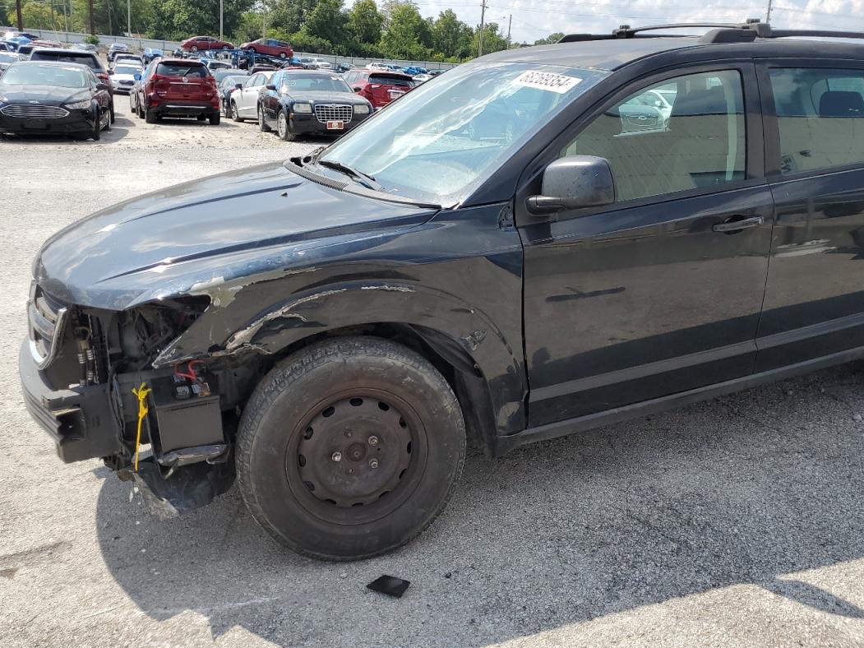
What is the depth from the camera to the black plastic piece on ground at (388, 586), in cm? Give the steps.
Edges: (367, 587), (410, 584)
Actual span parallel to the image plane ≈ 15.2 cm
Span in the image = √((410 - 367)² + (587 - 584)²) = 43 px
Focal length ≈ 810 px
Depth = focal length · actual span / span in the image = 810 · 15.2 / 43 = 286.3 cm
